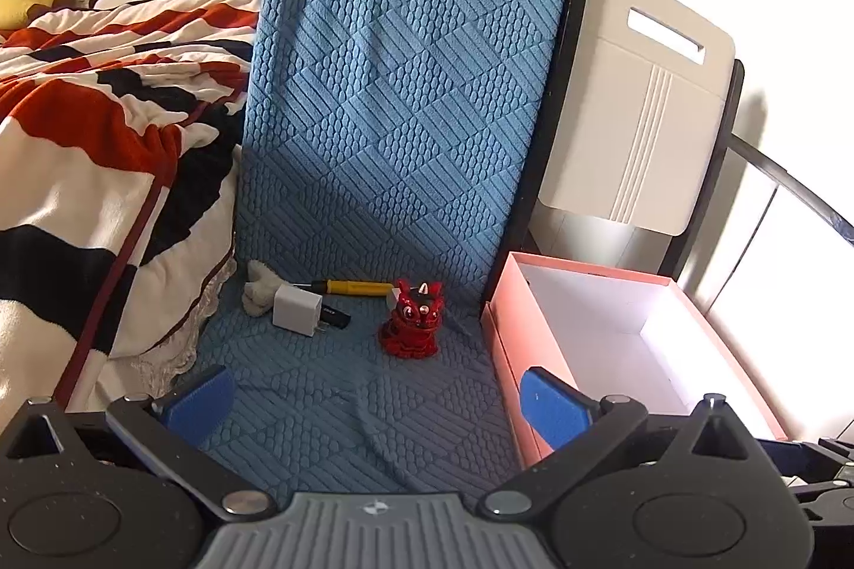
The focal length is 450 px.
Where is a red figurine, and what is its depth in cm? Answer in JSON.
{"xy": [407, 334], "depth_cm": 51.9}
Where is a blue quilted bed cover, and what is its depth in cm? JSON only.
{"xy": [407, 31], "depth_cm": 46.5}
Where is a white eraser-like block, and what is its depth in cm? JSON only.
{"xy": [297, 307], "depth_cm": 51.3}
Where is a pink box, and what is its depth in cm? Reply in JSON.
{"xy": [604, 329], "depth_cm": 64.0}
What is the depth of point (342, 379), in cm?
48.1
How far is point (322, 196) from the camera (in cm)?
56.4
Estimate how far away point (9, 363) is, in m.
0.184
